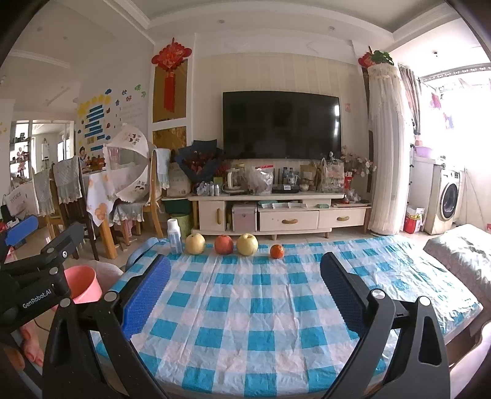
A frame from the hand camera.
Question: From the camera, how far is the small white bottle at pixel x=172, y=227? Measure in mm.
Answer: 661

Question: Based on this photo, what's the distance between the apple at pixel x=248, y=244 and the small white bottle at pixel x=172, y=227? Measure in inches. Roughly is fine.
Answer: 11

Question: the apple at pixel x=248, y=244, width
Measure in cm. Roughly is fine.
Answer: 8

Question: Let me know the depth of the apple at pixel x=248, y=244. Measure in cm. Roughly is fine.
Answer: 66

